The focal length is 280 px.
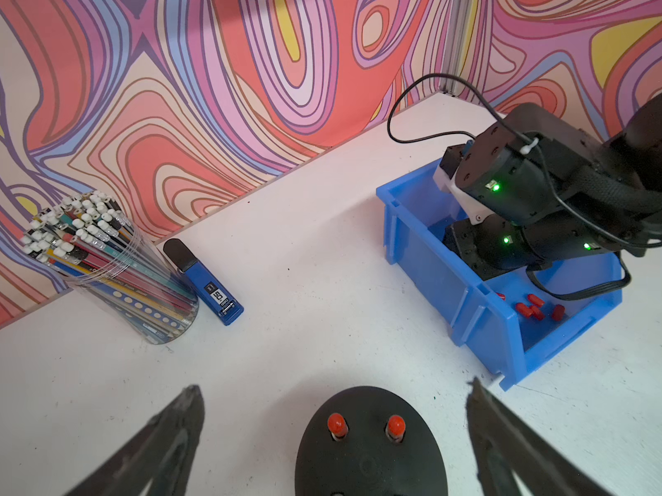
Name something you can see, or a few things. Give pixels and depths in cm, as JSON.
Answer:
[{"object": "blue bin", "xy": [470, 300], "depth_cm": 27.6}]

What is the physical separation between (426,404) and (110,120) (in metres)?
0.56

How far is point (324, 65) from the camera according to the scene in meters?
0.57

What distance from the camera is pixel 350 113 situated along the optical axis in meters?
0.67

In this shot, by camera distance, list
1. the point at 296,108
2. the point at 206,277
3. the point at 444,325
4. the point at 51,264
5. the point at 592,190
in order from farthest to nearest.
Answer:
the point at 296,108 → the point at 206,277 → the point at 444,325 → the point at 51,264 → the point at 592,190

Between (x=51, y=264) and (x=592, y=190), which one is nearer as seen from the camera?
(x=592, y=190)

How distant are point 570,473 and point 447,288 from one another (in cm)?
25.9

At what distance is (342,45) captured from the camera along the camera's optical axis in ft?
1.86

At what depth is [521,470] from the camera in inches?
2.60

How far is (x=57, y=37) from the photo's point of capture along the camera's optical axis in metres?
0.34

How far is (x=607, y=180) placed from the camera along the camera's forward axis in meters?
0.18

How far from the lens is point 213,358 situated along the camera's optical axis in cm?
36.8

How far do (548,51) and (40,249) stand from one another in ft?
2.95

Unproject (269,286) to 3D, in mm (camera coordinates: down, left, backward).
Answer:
(55, 94, -427)

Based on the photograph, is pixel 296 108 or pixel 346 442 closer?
pixel 346 442

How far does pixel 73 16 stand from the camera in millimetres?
343

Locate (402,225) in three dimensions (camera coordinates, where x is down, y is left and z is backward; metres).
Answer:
(-0.027, -0.090, -0.348)

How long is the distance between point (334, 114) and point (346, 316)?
45.8cm
